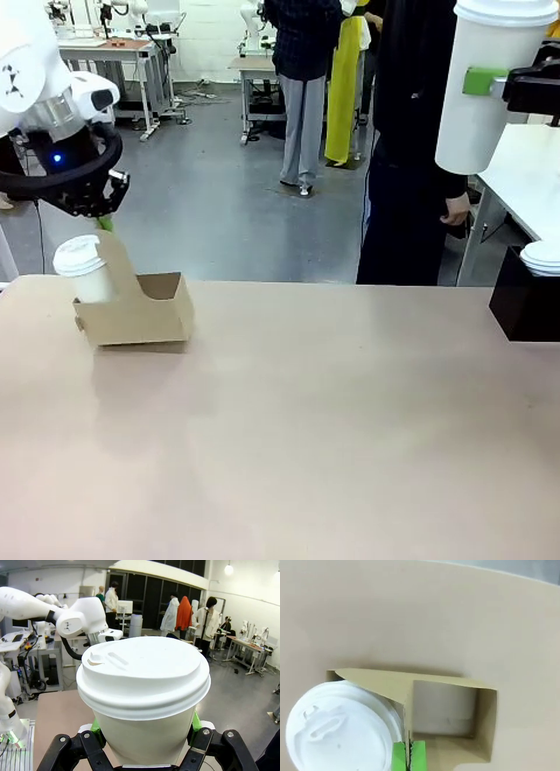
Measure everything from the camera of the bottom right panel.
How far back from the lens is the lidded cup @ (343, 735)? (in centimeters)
21.2 centimeters
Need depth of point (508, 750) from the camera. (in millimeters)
408 millimeters
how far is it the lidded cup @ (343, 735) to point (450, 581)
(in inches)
10.9 inches
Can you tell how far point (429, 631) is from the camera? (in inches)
15.1 inches
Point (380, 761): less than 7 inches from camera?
No
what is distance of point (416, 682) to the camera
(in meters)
0.384 meters
